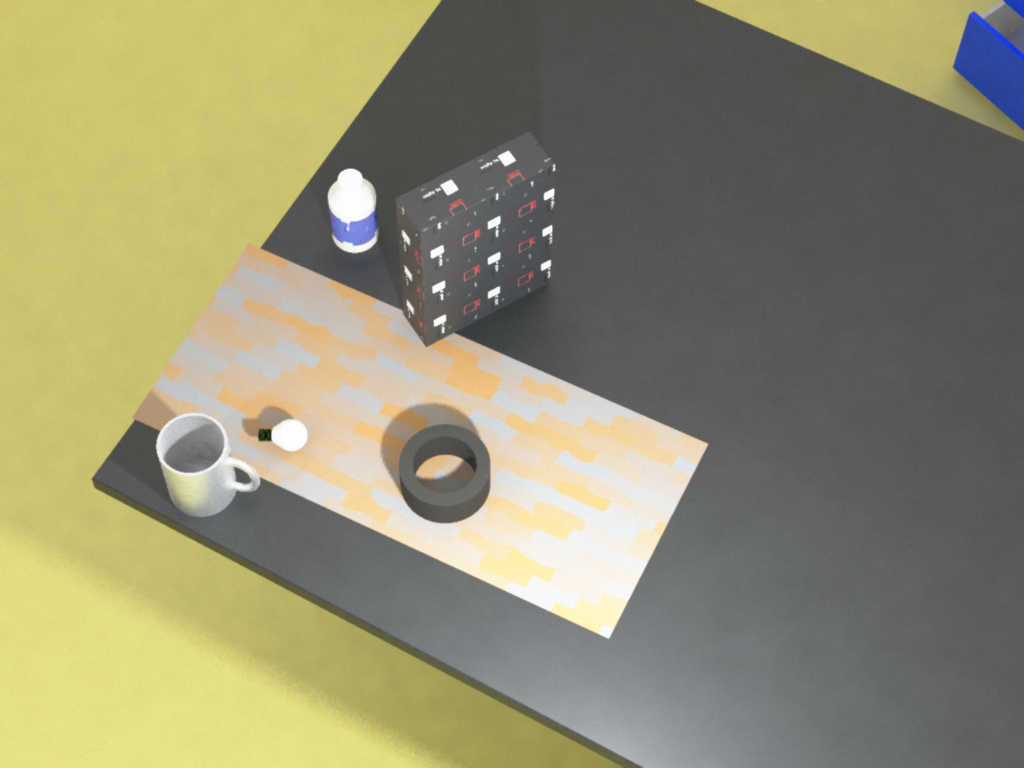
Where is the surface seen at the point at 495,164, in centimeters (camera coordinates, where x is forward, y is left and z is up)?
(246.9, 1.9, 25.6)

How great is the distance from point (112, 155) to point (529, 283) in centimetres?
129.8

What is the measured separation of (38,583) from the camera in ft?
10.868

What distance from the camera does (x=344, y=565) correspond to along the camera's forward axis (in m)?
2.504

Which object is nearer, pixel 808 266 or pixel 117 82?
pixel 808 266

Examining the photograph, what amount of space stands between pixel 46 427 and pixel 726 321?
1.294 metres

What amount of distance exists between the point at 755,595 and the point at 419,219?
0.590 m

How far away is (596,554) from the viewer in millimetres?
2514

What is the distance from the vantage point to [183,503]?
8.237 feet

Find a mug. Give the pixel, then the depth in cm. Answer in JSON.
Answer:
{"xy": [200, 465], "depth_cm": 256.3}

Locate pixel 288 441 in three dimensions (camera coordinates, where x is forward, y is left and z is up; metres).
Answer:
(2.548, 0.269, -0.069)

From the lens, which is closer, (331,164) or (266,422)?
(266,422)

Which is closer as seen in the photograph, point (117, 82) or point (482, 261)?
point (482, 261)

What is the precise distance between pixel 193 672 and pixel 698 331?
1054 millimetres

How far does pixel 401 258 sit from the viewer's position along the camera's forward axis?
2.550 meters

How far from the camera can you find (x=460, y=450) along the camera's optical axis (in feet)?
8.388

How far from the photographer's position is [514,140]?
2486mm

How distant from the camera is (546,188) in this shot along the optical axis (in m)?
2.504
